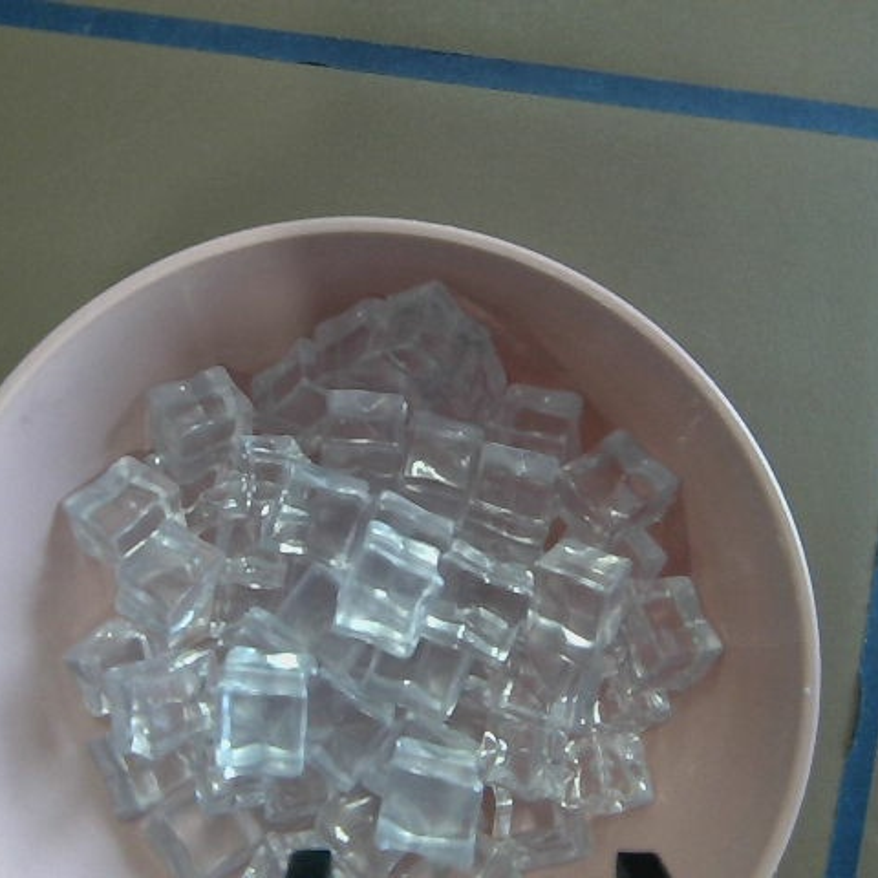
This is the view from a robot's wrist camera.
Prompt: Sliding the pink bowl at (2, 589) straight sideways out of the frame, which way is the longer trip, left or right?
Options: right | left
Response: right

Prompt: Would turning the camera right swing it toward or away from the ice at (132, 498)?
Options: away from | toward
Response: away from

Prompt: If the camera pans steadily, which direction, left or right, makes the ice drop out of view soonest?
Options: right | left
Response: right

